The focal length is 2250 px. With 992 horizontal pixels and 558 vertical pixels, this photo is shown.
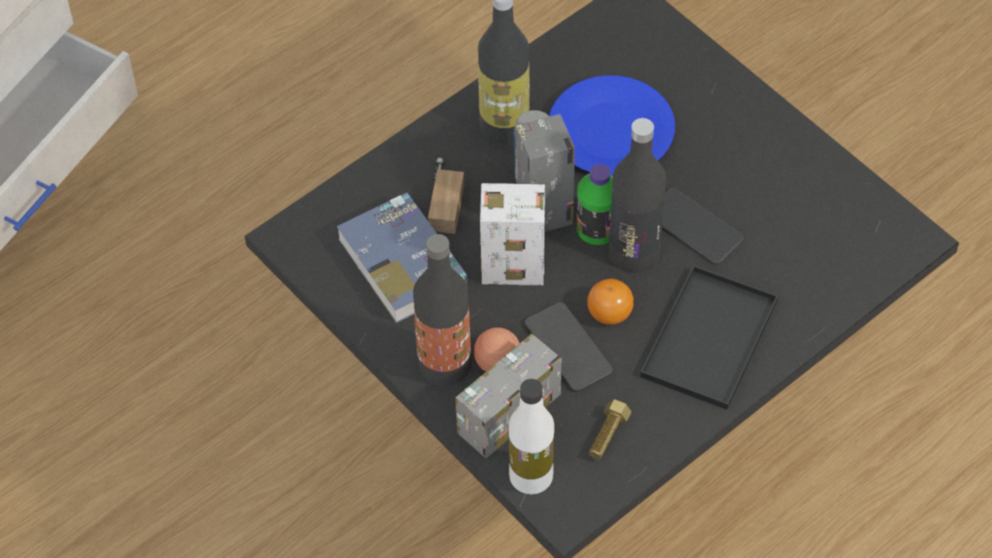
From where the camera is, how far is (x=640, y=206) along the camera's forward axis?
10.448 ft

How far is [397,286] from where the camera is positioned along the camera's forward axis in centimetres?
327.4

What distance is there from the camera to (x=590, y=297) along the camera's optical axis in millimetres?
3246

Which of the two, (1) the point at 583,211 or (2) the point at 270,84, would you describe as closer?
(1) the point at 583,211

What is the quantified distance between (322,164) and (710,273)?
1126mm

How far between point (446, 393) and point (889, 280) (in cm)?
67.8

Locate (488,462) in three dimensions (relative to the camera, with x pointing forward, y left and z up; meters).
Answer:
(3.144, 0.010, -0.257)

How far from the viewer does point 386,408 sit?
12.815ft

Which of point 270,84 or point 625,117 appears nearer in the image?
point 625,117

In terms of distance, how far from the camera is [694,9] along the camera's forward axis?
441.3 cm

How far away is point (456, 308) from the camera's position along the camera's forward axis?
3.065m

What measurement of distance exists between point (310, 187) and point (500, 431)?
117.6 cm

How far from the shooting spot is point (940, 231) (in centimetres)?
335.9

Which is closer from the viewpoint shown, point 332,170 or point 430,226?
point 430,226

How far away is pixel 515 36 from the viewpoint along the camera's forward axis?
3.291m

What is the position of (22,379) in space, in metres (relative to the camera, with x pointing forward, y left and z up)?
(3.949, 0.832, -0.176)

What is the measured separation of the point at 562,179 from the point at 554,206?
6.3cm
